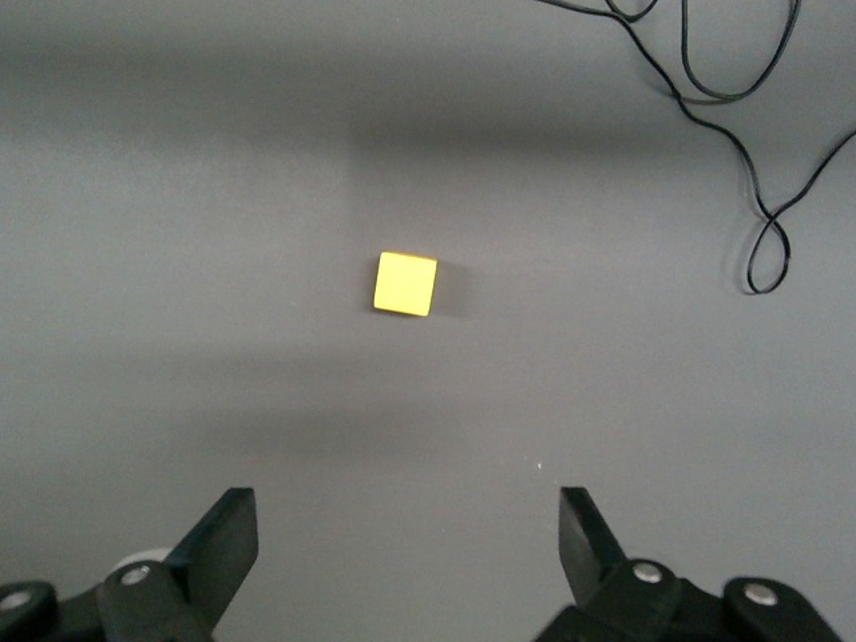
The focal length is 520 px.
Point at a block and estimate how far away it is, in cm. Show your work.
Location: (405, 274)
Endpoints: (400, 311), (409, 255)
Apparent size = √((409 - 400)² + (311 - 255)²) = 57 px
Actual size ≈ 5.1 cm
Depth = focal length · actual size / apparent size = 520 · 5.1 / 57 = 46.5 cm
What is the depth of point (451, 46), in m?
0.476
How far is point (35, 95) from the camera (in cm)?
49.2
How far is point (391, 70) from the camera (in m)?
0.481
